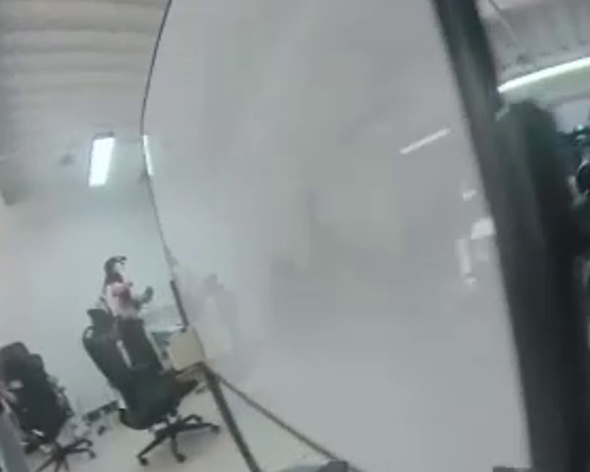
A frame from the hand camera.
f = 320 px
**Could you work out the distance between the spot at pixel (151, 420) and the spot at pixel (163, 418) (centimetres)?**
Looks like 14.5 centimetres.

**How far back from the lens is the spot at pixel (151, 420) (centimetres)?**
It's roughly 209.0 centimetres from the lens.

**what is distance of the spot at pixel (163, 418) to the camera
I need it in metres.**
2.216 metres.

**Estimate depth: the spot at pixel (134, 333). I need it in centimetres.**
Roughly 346.4 centimetres.

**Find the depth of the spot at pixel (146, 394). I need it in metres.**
Maybe 2.103 metres.

